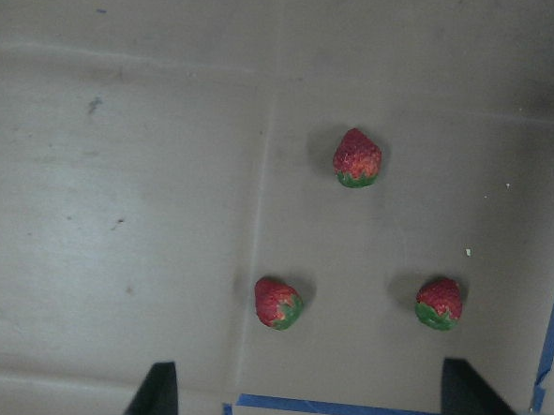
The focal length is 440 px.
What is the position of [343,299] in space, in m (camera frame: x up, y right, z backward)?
(-0.068, 0.049, -0.322)

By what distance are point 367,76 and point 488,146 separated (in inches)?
3.87

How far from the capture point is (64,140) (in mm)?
302

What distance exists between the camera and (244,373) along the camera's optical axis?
0.330 metres

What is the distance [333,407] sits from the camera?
1.098 ft

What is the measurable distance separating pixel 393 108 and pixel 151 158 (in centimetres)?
17.1

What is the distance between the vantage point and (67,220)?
1.017 ft

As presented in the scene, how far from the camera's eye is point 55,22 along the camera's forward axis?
290 millimetres

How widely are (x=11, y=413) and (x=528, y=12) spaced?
47.5cm

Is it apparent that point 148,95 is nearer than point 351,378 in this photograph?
Yes

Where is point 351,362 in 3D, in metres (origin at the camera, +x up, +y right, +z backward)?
(-0.118, 0.057, -0.330)

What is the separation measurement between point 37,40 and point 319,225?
229mm

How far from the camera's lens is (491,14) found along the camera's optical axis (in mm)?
293

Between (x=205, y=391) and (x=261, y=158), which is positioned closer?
(x=261, y=158)

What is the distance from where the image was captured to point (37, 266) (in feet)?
1.032

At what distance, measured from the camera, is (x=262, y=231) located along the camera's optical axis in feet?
1.028

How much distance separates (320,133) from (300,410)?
0.695ft

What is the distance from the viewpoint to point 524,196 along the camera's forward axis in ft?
1.022

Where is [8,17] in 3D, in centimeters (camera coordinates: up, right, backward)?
(12.7, -17.9, -28.9)

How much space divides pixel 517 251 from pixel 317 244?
14.7 centimetres

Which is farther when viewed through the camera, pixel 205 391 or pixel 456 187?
pixel 205 391
